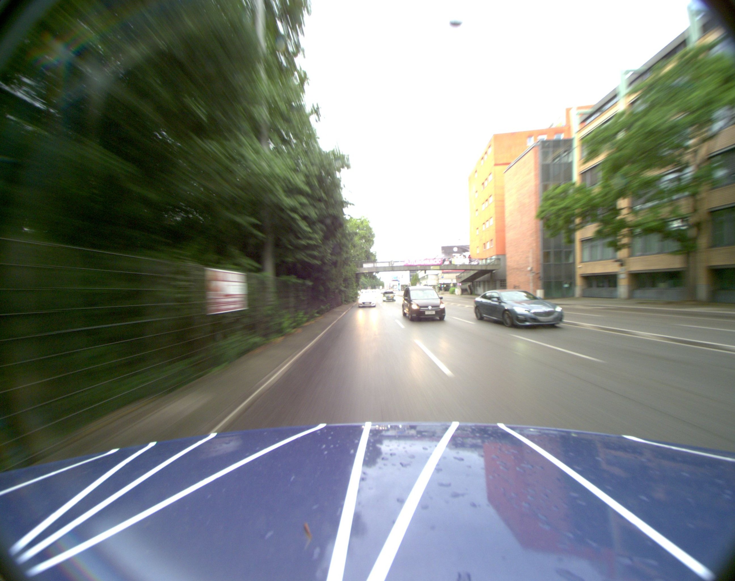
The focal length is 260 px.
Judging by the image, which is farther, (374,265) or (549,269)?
(374,265)

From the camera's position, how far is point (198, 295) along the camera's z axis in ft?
17.7

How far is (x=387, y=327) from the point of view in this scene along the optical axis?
466 inches

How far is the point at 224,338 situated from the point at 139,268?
99.9 inches

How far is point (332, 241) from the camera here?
39.6 feet

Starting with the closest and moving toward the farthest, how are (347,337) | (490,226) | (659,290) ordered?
(347,337), (659,290), (490,226)

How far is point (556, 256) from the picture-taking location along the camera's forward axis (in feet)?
112

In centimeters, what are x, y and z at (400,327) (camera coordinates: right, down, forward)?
(140, 152, 1147)

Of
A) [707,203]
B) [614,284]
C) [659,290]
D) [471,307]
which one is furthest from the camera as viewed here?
[614,284]

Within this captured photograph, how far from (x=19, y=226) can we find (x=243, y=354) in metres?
3.96

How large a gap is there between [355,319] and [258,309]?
308 inches

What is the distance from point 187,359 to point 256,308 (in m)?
1.85

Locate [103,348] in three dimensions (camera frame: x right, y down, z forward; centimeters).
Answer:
(-446, 93, 434)

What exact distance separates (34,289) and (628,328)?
47.6ft

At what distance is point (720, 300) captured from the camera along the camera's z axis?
742 inches

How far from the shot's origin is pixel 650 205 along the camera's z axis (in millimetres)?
15018

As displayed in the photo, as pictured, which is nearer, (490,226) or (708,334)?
(708,334)

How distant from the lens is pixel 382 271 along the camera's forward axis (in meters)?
39.5

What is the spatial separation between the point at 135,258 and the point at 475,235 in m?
60.5

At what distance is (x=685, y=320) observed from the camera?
11138 millimetres

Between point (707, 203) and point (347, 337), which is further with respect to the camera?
point (707, 203)

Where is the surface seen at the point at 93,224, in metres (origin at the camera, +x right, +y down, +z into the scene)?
(-4.64, -1.16, 4.35)

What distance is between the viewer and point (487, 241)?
162 feet
